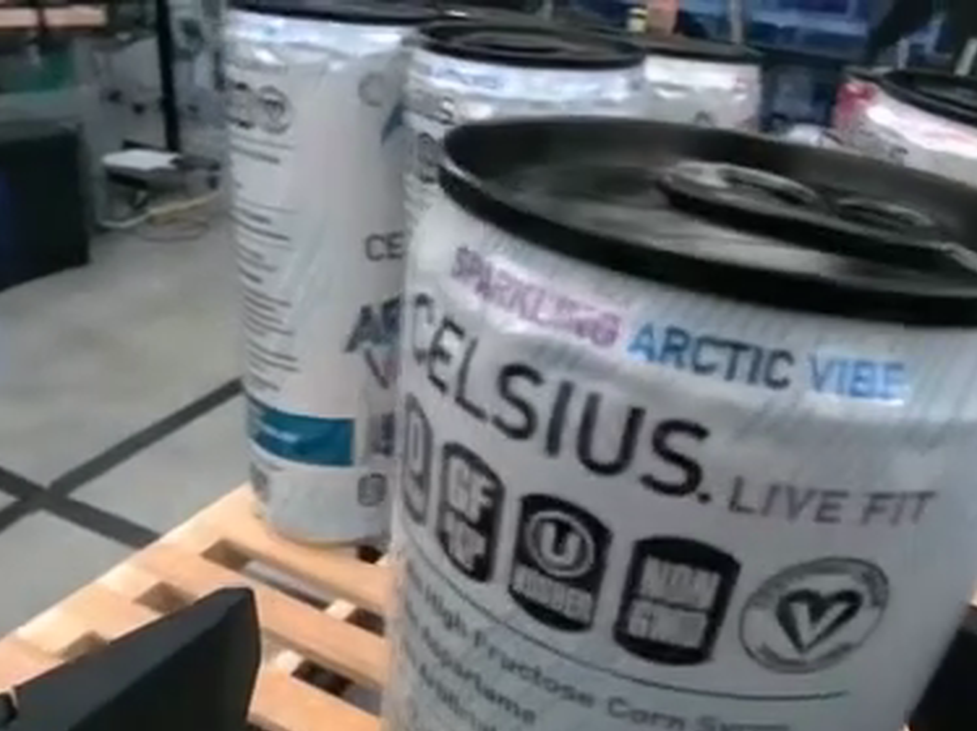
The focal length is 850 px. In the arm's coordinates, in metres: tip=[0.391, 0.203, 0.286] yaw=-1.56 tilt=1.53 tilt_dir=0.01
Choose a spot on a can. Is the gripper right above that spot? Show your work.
Can: pixel (711, 523)
Spot straight below the gripper: (570, 624)
Gap right in the picture ≈ 0.002 m
Gap up in the picture ≈ -0.044 m, ignoring height (the point only appears above the landing spot because of the viewpoint)
Picture right, in the arm's axes = (cos(yaw), sin(yaw)) = (cos(-1.56), sin(-1.56)) = (0.011, -1.000)
Picture up, in the arm's axes = (-sin(yaw), cos(yaw)) = (1.000, 0.011)
Move = gap right × picture right + gap up × picture up = 0.002 × (0.011, -1.000) + (-0.044) × (1.000, 0.011) = (-0.044, -0.002) m
Target = tip + move = (0.391, 0.203) + (-0.044, -0.002) = (0.347, 0.201) m
Distance to move = √((-0.044)² + (-0.002)²) = 0.044 m
Lined up (within 0.02 m)? 0.044 ≥ 0.02, so no
